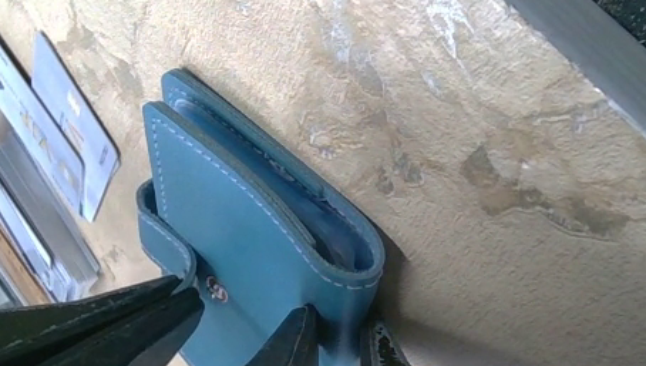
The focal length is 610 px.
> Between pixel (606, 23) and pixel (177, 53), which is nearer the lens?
pixel (606, 23)
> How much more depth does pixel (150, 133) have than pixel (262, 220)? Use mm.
21
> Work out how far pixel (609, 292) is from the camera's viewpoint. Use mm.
93
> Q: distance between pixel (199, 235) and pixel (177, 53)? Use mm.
48
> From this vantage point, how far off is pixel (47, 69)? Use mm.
239
